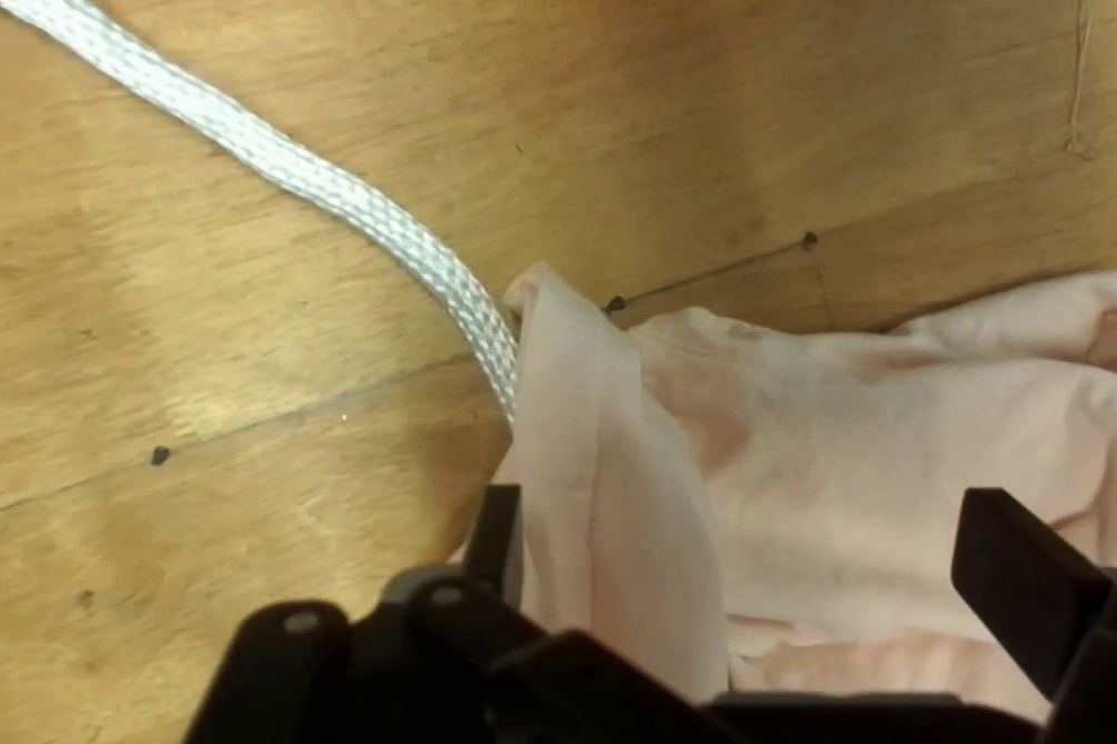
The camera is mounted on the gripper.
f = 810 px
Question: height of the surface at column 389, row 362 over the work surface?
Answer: Around 0.000 metres

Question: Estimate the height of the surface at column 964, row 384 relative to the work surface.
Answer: Around 0.025 metres

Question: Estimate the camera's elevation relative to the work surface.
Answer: Around 0.257 metres

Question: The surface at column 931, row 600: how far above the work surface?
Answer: Around 0.022 metres

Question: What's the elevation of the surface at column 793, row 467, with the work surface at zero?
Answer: Around 0.017 metres

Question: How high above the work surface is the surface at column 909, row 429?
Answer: Around 0.023 metres

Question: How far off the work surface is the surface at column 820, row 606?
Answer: Around 0.020 metres

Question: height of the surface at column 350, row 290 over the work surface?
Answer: Around 0.000 metres

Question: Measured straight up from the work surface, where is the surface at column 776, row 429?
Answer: Around 0.017 metres

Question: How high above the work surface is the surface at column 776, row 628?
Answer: Around 0.016 metres

